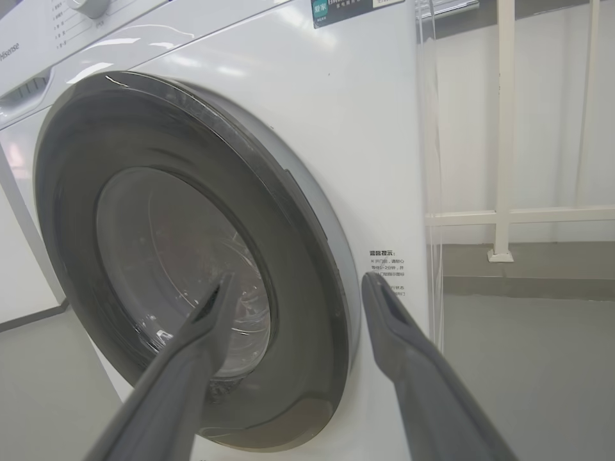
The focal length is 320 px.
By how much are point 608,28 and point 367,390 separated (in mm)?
1164

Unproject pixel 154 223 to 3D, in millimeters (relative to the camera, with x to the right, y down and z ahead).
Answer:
(-224, -10, 448)

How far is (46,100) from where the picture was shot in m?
0.396

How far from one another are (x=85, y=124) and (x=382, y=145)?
0.308m

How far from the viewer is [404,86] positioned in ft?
0.773

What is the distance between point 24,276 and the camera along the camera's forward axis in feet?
5.007

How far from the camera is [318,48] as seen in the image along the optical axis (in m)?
0.248

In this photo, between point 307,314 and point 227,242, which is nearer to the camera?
point 307,314

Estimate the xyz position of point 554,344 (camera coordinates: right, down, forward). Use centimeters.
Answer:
(64.0, 29.4, 80.3)

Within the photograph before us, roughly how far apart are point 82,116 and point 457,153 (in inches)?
42.80

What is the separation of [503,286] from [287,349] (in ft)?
3.145

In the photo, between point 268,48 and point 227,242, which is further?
point 227,242

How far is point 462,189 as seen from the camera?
1.130 meters

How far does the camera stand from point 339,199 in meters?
0.282

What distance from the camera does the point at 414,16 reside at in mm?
220

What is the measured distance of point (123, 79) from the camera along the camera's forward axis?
28.8 centimetres

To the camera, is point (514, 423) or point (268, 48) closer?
point (268, 48)

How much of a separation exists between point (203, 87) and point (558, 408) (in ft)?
2.813

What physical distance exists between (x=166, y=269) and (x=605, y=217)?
124.0 cm

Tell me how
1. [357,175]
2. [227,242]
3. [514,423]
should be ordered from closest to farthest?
[357,175], [227,242], [514,423]

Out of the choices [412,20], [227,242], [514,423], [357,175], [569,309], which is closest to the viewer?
[412,20]

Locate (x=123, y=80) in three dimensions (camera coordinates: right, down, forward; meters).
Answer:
(-0.169, -0.139, 0.288)

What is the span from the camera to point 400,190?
26.0 cm
